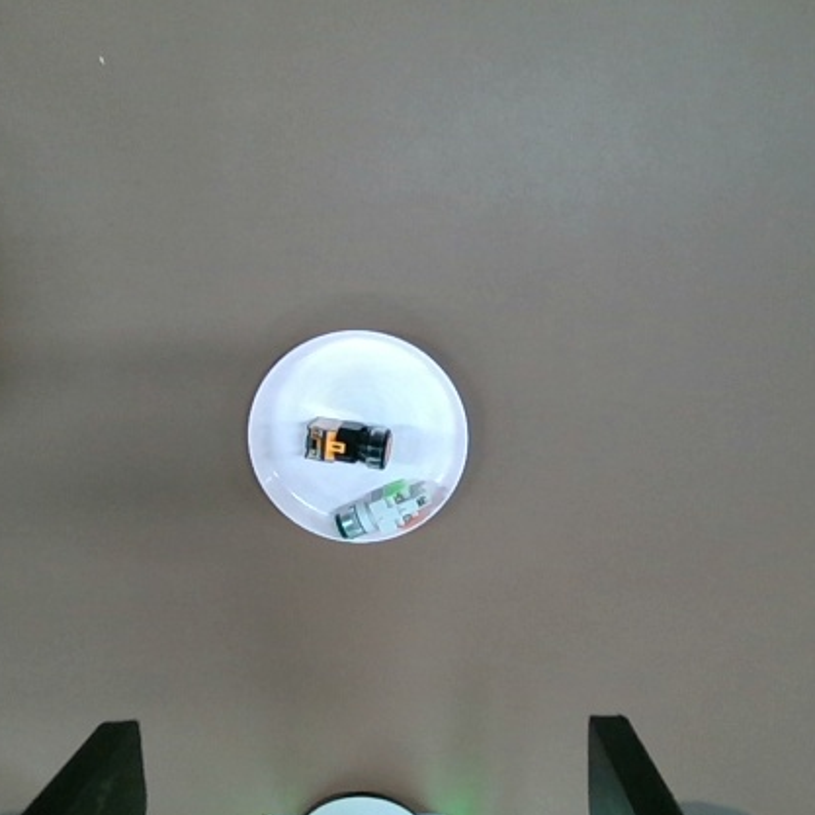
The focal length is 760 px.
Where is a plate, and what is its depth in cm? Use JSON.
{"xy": [364, 376], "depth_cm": 63.0}
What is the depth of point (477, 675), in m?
0.721
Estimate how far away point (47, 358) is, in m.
0.629
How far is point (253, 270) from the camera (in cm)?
61.1
